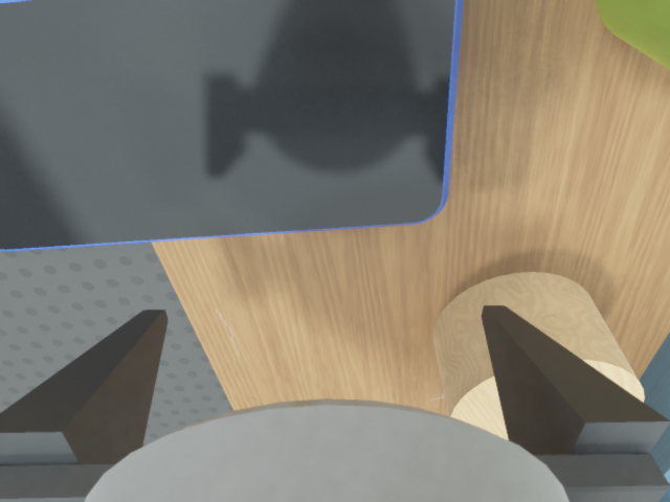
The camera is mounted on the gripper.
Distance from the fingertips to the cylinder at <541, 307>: 74 mm.
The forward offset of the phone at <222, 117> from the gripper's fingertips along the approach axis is 29 mm.
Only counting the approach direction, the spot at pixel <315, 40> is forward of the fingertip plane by 27 mm.
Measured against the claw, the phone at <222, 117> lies left.
